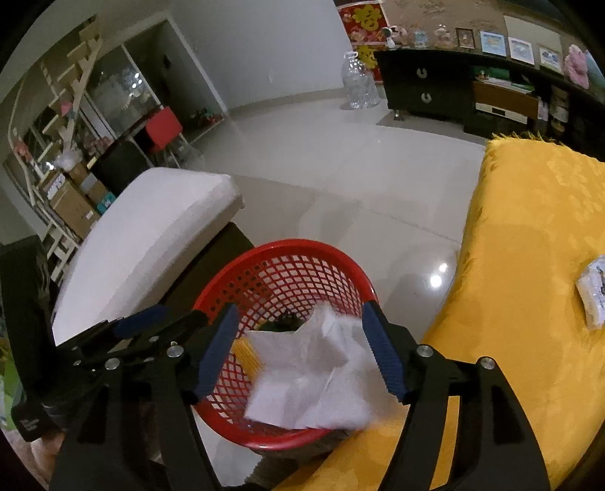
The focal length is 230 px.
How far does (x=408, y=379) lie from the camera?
0.06m

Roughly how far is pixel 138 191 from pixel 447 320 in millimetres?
837

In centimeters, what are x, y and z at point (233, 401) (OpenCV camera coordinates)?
(-7.4, 17.1, 21.1)

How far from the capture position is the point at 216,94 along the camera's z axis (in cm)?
280.2

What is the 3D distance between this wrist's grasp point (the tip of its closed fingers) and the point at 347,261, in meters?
0.09

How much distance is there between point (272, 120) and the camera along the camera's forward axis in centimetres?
190.0

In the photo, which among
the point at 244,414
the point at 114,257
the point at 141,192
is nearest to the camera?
the point at 244,414

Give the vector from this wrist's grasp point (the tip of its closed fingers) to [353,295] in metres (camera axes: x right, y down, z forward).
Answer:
(0.049, 0.008, 0.085)

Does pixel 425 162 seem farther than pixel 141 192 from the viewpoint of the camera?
Yes

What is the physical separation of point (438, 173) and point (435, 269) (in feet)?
1.46

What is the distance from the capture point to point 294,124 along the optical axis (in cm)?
159.9

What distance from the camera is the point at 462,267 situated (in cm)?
17.6

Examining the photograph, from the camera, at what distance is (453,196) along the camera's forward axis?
2.227ft

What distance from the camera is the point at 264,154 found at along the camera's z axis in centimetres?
144.5

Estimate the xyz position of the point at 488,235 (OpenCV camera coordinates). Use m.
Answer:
(0.183, -0.012, 0.172)

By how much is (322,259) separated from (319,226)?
0.61m

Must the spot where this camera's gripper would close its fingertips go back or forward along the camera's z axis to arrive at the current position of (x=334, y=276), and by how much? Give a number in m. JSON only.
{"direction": "forward", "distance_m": 0.109}

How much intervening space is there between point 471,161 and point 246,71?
8.366 feet

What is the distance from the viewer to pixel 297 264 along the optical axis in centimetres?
26.5

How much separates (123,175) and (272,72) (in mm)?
1795

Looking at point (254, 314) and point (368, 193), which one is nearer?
point (254, 314)

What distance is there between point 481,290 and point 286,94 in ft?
8.54

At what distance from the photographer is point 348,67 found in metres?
1.21

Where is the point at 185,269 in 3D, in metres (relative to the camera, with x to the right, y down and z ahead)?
(-0.235, 0.043, 0.436)

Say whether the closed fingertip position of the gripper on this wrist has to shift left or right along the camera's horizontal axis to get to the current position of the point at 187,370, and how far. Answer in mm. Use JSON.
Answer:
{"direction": "left", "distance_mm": 41}

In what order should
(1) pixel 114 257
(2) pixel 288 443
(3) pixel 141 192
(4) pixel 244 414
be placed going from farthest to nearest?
(3) pixel 141 192 → (1) pixel 114 257 → (4) pixel 244 414 → (2) pixel 288 443
